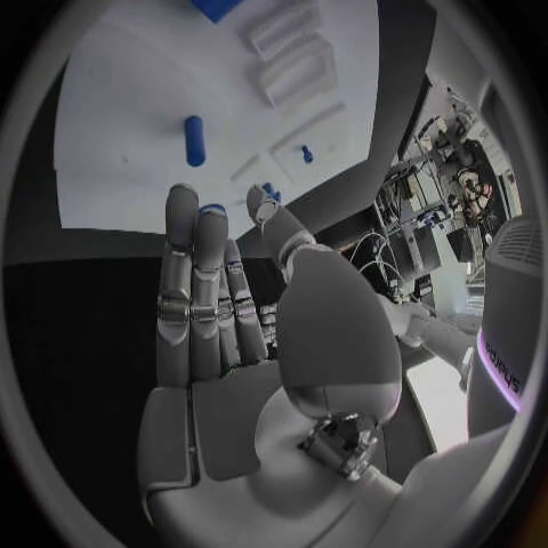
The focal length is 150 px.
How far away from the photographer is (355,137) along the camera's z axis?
0.637 ft

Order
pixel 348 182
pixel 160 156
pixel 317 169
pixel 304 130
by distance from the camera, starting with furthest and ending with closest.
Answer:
1. pixel 348 182
2. pixel 317 169
3. pixel 304 130
4. pixel 160 156

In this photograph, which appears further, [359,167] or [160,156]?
[359,167]

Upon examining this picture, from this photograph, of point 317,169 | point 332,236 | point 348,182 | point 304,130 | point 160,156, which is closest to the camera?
point 160,156

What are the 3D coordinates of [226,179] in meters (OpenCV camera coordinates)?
(-0.063, -0.111, 0.207)

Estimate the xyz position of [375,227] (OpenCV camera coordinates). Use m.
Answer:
(1.058, -0.366, 1.307)

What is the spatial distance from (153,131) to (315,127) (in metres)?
0.186

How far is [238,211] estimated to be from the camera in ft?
0.993

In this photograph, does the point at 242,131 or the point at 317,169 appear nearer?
the point at 242,131

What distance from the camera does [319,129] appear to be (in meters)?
0.165

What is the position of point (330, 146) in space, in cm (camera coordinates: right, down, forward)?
(9.7, -16.2, 20.3)

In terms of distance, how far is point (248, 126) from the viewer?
0.140m

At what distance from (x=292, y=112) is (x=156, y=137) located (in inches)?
5.75

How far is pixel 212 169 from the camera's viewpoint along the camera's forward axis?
177mm

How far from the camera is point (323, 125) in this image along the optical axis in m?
0.159

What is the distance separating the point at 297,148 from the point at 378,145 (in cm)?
19.6

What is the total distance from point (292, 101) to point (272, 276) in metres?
1.468

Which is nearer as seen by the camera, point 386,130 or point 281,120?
point 281,120

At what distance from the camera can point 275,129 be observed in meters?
0.156

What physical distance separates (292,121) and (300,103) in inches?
0.91

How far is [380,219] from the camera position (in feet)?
3.308

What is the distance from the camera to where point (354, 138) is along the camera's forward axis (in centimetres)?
19.6

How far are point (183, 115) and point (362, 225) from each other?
1.615 m
